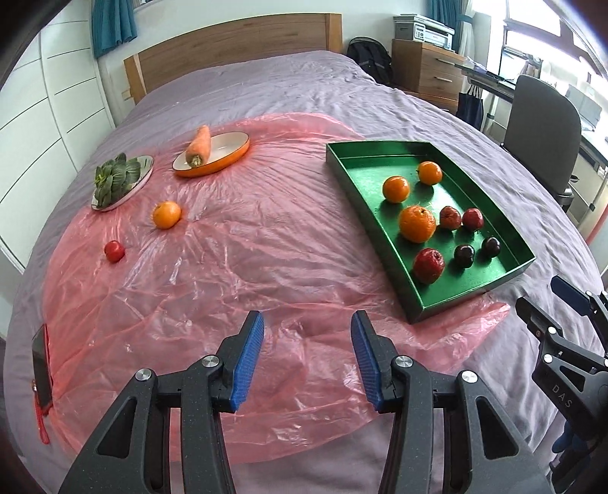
So how far away from us is point 355,176 in this picture?
~34.4 centimetres
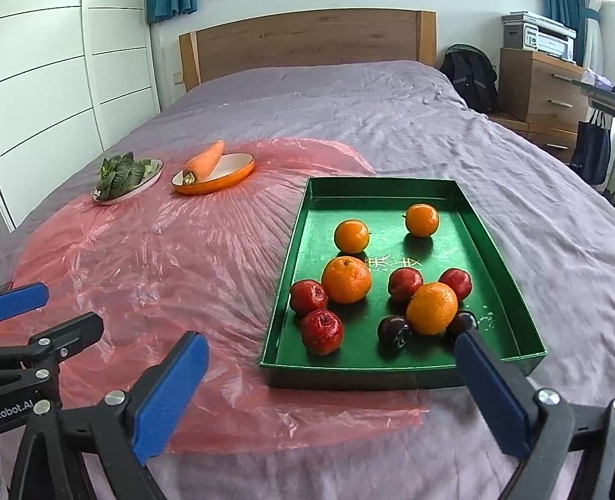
So how far away from us is point 305,404 in this picture?
~20.2 centimetres
